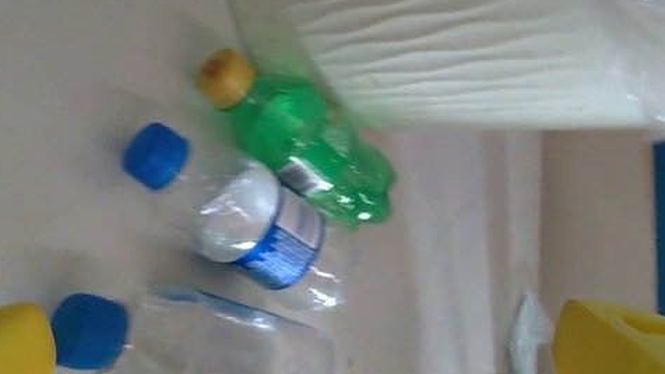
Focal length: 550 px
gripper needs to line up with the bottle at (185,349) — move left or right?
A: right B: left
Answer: B
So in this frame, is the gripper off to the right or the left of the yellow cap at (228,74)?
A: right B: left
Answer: A
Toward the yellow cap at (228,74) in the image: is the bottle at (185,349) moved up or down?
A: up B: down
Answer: A
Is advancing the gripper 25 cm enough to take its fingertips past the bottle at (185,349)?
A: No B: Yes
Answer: B
